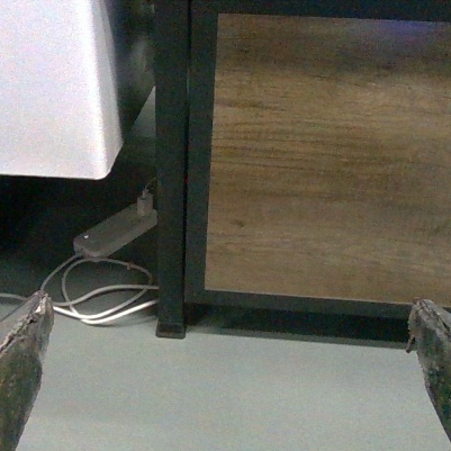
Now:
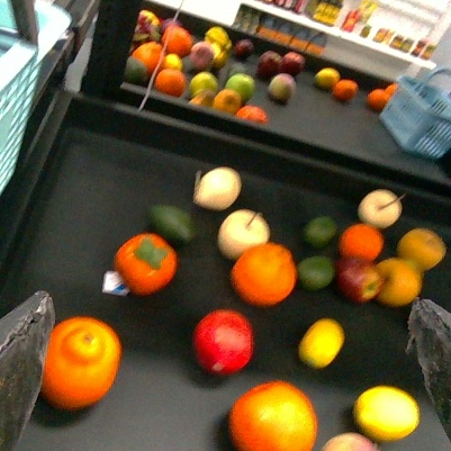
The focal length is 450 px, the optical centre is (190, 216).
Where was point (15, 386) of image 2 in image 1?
on the gripper
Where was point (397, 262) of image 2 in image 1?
out of view
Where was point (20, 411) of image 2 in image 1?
on the gripper
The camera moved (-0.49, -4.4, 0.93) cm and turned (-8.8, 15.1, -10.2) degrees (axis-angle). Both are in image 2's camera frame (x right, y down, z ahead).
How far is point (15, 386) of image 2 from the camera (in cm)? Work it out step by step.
In image 1: it moves with the camera, so can't triangulate
Depth ≈ 8.3 cm
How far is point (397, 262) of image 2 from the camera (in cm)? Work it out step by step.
In image 1: out of view, so can't triangulate
Depth ≈ 82.4 cm
